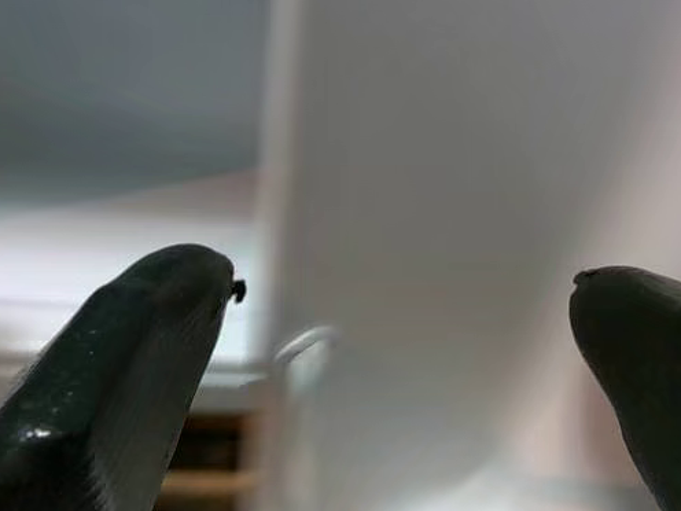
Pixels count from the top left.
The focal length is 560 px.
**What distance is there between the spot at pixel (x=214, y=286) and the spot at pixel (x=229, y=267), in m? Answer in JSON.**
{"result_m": 0.010}

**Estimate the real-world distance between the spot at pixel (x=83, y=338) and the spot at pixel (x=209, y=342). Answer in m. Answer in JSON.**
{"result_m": 0.033}

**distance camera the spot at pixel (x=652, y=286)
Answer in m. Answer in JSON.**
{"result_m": 0.082}

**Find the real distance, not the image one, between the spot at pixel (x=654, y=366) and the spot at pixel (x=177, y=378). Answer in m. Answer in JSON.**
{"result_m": 0.067}

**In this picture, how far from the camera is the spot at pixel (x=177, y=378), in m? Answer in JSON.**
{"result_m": 0.079}

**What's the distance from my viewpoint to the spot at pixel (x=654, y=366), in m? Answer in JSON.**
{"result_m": 0.077}

